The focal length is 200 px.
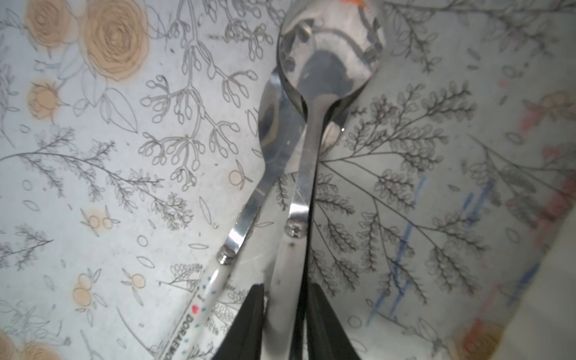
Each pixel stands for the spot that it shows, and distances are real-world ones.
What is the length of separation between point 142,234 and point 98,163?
43mm

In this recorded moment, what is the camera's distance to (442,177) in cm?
8.4

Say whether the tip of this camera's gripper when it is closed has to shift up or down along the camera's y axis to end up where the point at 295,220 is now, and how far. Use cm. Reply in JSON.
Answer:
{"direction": "up", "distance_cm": 3.4}

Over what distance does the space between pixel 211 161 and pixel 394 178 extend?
0.276 ft

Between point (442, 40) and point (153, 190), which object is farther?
point (153, 190)

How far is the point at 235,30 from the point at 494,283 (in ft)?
0.50

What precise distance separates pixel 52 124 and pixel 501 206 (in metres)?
0.22

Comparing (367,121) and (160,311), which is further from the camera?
(160,311)

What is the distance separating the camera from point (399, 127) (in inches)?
3.31

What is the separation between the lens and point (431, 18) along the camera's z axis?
0.08 meters

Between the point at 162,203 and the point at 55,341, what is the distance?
0.12 meters

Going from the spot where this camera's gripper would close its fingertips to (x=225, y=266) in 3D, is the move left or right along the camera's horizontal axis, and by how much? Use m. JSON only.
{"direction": "left", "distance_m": 0.031}

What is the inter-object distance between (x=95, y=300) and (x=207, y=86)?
5.29 inches

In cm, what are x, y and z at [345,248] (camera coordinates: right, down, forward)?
(2.8, 2.9, 9.3)

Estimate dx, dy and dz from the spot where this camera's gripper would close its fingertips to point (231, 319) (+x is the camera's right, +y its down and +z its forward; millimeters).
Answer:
(-29, 18, 11)

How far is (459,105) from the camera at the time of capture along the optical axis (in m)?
0.08

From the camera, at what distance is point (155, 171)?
4.09 inches

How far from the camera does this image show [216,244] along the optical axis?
0.10 m

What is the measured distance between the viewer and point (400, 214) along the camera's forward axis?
0.288 feet

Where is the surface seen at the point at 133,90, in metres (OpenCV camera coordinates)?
(-0.076, -0.042, 0.101)

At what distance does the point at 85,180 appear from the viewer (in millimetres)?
111

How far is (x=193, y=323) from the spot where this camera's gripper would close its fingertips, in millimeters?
55

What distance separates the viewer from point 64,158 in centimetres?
11.2

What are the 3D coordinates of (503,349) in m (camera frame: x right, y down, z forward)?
(0.086, 0.062, 0.079)
